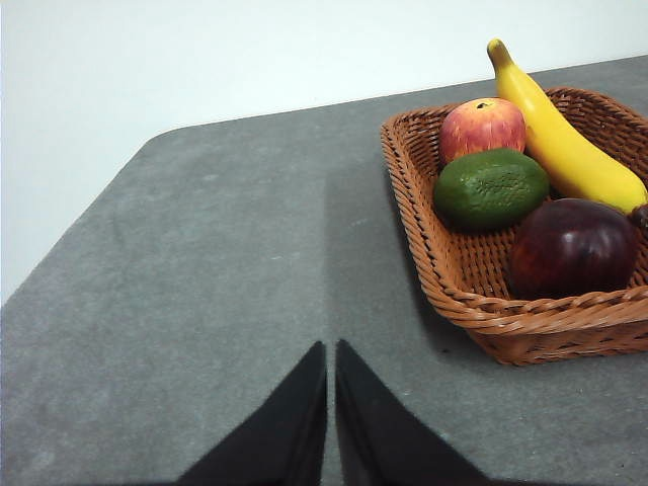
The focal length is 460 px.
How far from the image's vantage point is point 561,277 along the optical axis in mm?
241

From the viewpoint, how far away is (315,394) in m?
0.094

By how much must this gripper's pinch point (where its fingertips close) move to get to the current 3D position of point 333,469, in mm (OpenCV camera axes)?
(0, 78, 97)

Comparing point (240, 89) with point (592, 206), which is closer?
point (592, 206)

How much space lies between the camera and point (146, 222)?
0.463 m

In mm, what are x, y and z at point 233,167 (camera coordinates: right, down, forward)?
(-118, -92, 554)

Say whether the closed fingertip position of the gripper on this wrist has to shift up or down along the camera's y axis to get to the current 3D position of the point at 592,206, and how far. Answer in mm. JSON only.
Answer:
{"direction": "up", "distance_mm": 50}

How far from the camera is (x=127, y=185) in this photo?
1.821ft

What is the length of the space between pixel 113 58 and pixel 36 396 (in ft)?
1.759

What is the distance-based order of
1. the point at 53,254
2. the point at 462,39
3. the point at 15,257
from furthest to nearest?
the point at 15,257, the point at 462,39, the point at 53,254

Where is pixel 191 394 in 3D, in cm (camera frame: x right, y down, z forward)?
(-8.2, 8.8, 27.0)

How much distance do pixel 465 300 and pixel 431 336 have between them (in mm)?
70

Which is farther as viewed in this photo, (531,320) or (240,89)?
(240,89)

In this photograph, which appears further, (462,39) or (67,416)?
(462,39)

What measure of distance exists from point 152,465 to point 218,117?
0.568m

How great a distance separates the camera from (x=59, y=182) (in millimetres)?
751

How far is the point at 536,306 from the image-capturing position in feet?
0.662

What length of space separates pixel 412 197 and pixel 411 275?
0.197 feet

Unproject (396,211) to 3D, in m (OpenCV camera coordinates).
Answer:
(0.058, -0.029, 0.408)

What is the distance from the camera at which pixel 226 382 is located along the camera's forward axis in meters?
0.274

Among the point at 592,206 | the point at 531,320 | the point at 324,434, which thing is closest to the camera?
the point at 324,434

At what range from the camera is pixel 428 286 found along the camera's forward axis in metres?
0.231

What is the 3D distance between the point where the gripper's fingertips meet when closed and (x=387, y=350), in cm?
15.9

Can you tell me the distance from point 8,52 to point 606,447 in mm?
817

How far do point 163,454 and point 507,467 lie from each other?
0.170 metres

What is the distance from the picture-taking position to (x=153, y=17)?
636 millimetres

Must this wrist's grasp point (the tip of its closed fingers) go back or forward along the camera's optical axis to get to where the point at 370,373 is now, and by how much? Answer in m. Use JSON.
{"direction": "back", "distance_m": 0.021}
